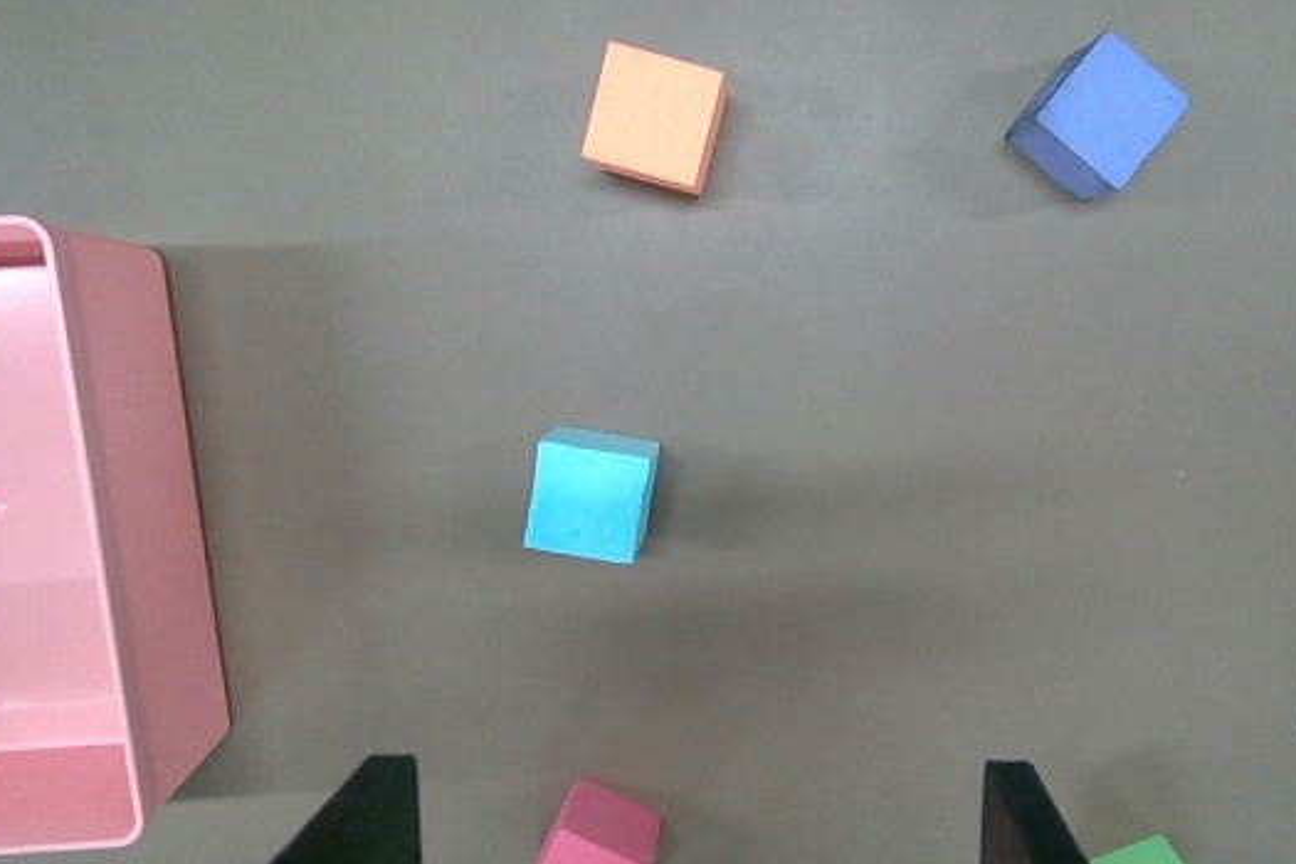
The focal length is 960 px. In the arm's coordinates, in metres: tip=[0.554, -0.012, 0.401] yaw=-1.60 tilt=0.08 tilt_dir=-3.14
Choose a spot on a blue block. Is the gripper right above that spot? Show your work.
Blue block: at (1107, 112)
Going straight down, the gripper lands at: (746, 412)
Gap right in the picture ≈ 0.190 m
Gap up in the picture ≈ 0.162 m
Picture right, in the arm's axes = (cos(yaw), sin(yaw)) = (cos(-1.60), sin(-1.60)) = (-0.029, -1.000)
Picture up, in the arm's axes = (-sin(yaw), cos(yaw)) = (1.000, -0.029)
Move = gap right × picture right + gap up × picture up = 0.190 × (-0.029, -1.000) + 0.162 × (1.000, -0.029) = (0.156, -0.195) m
Target = tip + move = (0.554, -0.012) + (0.156, -0.195) = (0.710, -0.207) m
Length of the move = √(0.156² + (-0.195)²) = 0.250 m
Lined up (within 0.02 m)? 0.250 ≥ 0.02, so no
